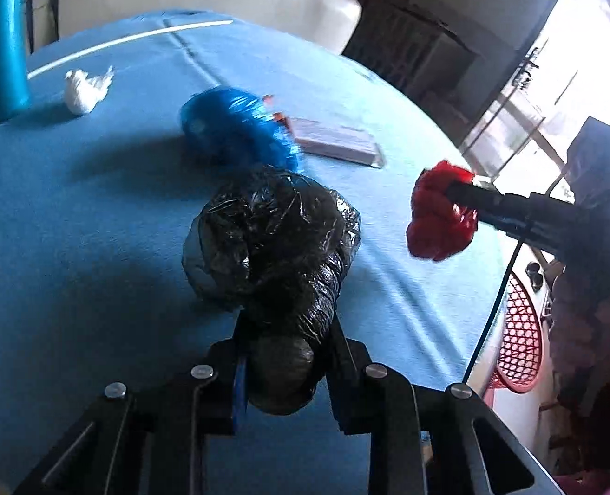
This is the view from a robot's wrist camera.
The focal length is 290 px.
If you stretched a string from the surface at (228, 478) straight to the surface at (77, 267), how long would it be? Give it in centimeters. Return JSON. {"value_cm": 16.6}
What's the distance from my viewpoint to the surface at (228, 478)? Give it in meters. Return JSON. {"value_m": 0.119}
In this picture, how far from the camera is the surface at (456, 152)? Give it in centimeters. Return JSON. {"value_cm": 52.6}
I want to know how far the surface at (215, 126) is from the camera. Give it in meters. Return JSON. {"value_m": 0.210}
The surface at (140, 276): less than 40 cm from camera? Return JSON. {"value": true}
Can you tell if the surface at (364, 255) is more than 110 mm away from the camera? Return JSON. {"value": true}
